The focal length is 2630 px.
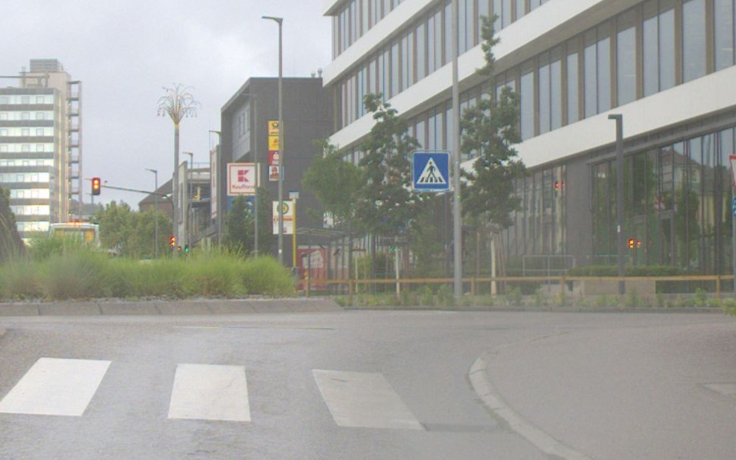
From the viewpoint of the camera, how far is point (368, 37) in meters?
52.7

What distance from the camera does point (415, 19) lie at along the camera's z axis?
173 ft

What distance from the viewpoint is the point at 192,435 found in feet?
47.5

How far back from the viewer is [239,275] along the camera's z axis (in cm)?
3444

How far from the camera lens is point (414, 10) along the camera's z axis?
173 ft

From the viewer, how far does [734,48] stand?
39.5ft

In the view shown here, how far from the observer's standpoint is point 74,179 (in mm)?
9799

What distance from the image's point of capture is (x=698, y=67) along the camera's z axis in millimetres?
12014

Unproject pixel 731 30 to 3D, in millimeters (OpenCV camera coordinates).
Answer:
(1670, -913, 12183)

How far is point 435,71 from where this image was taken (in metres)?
52.9
